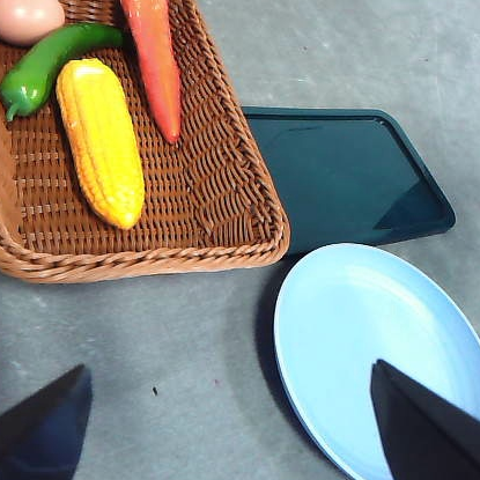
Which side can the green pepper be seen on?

left

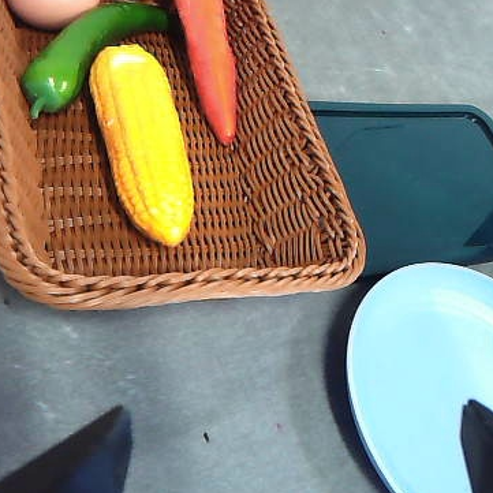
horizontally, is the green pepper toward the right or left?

left

